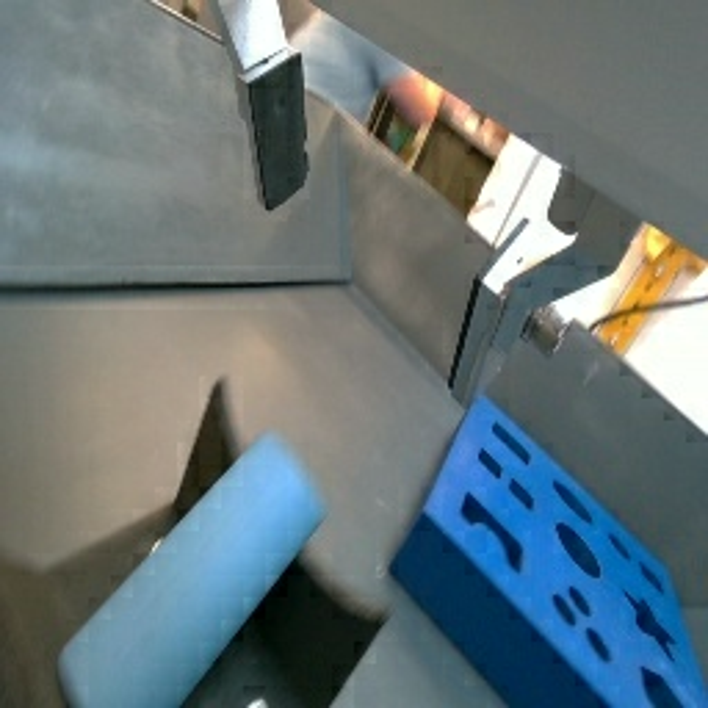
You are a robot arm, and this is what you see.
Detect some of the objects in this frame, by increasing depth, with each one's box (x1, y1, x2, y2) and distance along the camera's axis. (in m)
1. light blue cylinder: [58, 434, 324, 708], 0.157 m
2. blue block with cutouts: [393, 398, 708, 708], 0.302 m

